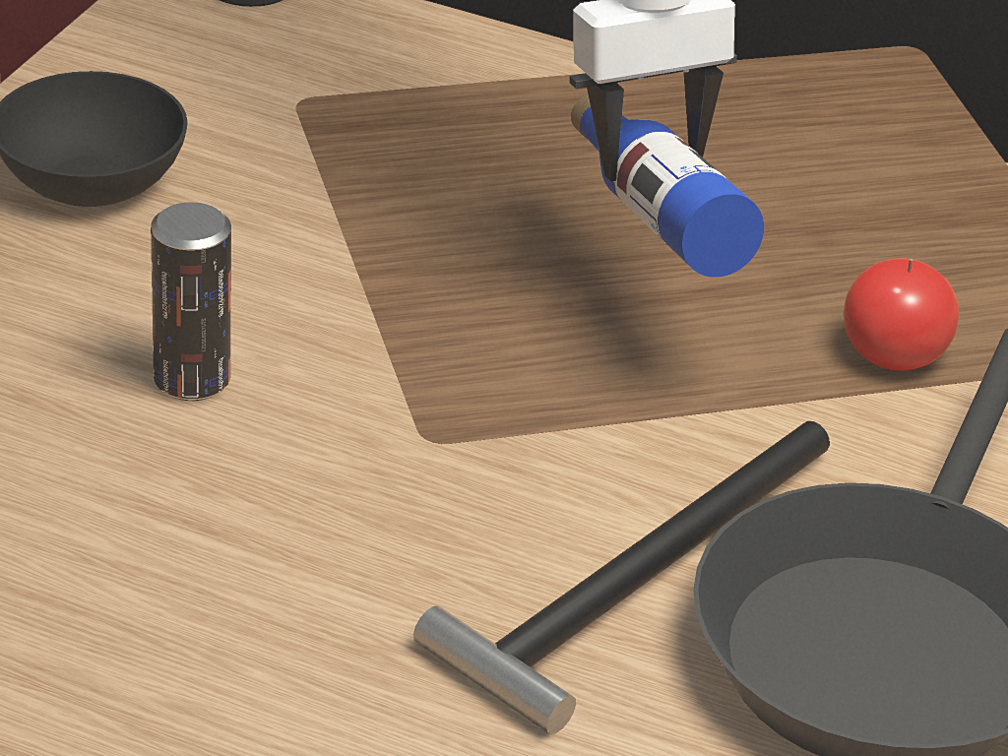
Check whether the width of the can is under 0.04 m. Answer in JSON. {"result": false}
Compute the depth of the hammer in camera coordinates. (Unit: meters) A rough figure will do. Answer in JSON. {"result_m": 1.7}
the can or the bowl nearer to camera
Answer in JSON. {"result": "can"}
